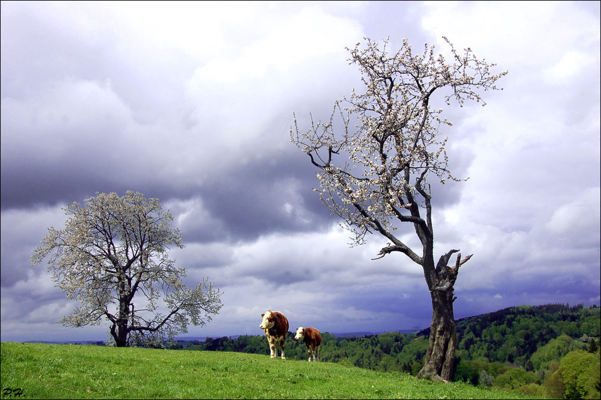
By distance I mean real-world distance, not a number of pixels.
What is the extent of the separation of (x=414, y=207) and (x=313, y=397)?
41.4ft

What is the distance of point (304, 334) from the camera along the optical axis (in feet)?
102

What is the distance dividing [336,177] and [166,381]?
14113mm

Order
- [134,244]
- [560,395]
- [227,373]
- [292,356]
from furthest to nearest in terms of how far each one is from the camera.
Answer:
[560,395]
[134,244]
[292,356]
[227,373]

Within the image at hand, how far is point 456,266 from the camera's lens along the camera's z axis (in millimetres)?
22328

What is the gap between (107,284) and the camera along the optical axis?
1537 inches

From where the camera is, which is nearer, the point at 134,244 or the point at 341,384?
the point at 341,384

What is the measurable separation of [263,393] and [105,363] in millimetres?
9168

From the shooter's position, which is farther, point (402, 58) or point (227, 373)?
point (402, 58)

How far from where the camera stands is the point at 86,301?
127 feet

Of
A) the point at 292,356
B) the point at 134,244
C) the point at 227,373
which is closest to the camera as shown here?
the point at 227,373

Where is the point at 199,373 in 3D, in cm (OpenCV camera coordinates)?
(-456, 784, 1811)

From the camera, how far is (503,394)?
18344 millimetres

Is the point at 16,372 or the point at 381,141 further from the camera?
the point at 381,141

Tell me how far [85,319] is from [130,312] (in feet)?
13.4

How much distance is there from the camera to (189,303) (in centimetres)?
4228

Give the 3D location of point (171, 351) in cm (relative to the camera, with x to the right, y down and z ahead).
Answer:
(-1010, 1183, 3134)

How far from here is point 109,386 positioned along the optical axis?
48.1 feet

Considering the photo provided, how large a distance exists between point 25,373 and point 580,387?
82.2m

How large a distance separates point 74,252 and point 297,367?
2711cm

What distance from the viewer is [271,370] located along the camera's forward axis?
1997 cm

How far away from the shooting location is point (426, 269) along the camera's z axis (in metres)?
22.7

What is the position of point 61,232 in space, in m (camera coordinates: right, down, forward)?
(-23.90, 3.25, 40.19)
